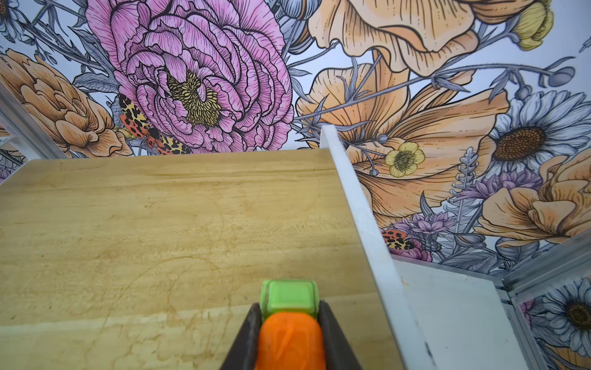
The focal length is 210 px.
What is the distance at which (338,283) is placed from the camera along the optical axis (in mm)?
125

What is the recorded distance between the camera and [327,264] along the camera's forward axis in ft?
0.435

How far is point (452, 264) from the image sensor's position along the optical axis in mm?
506

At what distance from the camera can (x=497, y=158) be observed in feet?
1.032

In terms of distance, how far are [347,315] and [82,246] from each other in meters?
0.176

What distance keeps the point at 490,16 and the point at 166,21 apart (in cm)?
40.1

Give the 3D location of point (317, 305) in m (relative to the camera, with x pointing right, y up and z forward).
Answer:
(0.012, -0.043, 0.087)

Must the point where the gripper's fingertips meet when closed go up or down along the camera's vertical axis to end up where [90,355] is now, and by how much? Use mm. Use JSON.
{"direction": "down", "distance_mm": 23}

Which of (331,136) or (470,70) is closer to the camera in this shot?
(331,136)

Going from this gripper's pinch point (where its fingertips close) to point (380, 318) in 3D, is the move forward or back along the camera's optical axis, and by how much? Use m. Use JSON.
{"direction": "forward", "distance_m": 0.019}

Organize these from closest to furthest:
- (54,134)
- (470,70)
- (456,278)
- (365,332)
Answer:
(365,332)
(470,70)
(456,278)
(54,134)

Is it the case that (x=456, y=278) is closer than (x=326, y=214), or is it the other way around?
(x=326, y=214)

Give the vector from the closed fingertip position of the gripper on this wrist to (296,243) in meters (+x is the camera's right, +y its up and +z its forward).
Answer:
(0.005, 0.019, 0.048)

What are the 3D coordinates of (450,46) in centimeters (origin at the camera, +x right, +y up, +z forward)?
(18.9, 16.4, 24.4)

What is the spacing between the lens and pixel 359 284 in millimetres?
125

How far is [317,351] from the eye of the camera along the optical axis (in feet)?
0.215

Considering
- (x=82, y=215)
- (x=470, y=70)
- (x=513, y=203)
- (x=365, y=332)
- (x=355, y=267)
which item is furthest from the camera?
(x=513, y=203)

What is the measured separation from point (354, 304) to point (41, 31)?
60.3 cm

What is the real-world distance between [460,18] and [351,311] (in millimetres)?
306

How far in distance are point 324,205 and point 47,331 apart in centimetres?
17.5

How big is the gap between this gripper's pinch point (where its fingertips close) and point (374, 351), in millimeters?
50

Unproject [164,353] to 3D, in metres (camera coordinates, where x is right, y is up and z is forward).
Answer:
(-0.062, -0.073, 0.102)

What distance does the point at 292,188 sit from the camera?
177 mm

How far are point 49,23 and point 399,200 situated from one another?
673 millimetres

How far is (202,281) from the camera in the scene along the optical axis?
0.411 feet

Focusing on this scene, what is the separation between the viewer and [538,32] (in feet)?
0.726
